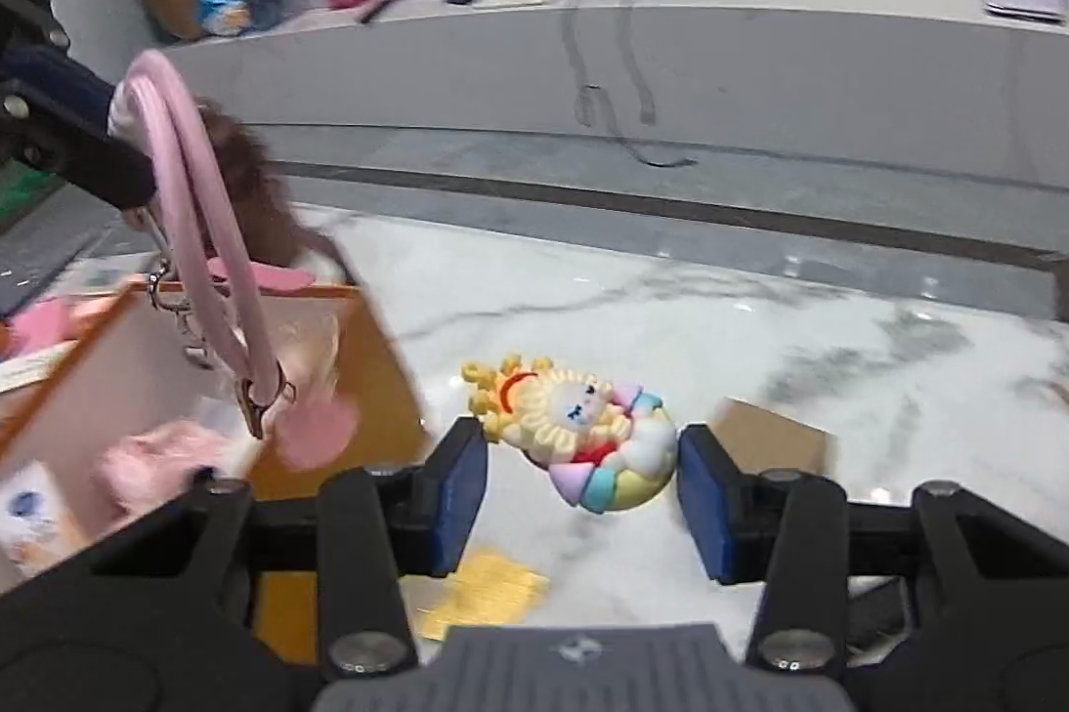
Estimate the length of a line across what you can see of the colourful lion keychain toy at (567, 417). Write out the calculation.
Real size ~ 2.2 cm
Opposite edges: (550, 478), (581, 374)
Apparent size = sqrt((581 - 550)**2 + (478 - 374)**2) = 109 px
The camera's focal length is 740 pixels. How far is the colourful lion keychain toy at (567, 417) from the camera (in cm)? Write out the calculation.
Depth = focal length * real size / apparent size = 740 * 2.2 / 109 = 14.9 cm
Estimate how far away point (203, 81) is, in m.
2.166
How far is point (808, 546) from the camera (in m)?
0.081
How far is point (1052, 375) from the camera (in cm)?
36.7
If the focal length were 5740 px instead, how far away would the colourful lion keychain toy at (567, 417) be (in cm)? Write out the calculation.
Depth = focal length * real size / apparent size = 5740 * 2.2 / 109 = 115.9 cm
